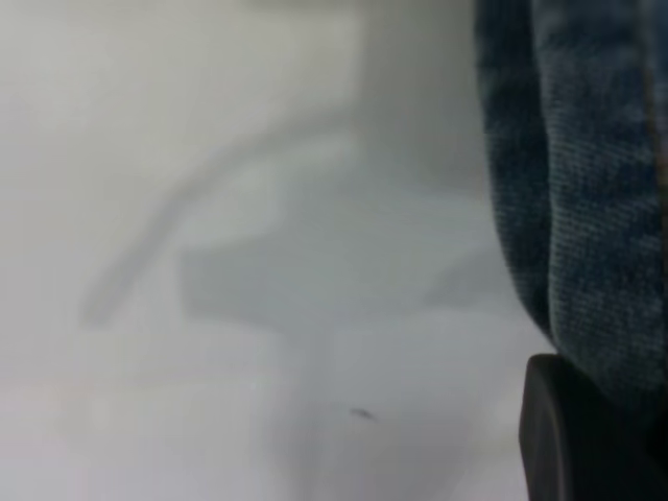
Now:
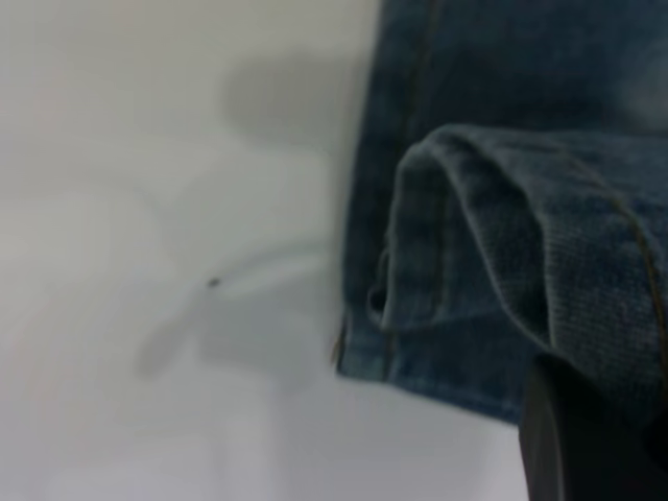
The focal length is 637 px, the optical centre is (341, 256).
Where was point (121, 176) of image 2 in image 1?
out of view
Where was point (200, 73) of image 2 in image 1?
out of view
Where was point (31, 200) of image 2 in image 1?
out of view
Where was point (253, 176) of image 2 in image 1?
out of view
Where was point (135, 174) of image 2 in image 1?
out of view
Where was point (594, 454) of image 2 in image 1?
on the gripper
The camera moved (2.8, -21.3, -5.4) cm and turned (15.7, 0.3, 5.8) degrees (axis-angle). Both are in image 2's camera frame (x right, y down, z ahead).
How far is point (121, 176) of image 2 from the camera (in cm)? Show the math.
Same point in image 1: out of view, so can't triangulate
Depth ≈ 21.2 cm
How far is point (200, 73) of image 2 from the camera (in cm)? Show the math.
Same point in image 1: out of view, so can't triangulate
Depth ≈ 21.5 cm
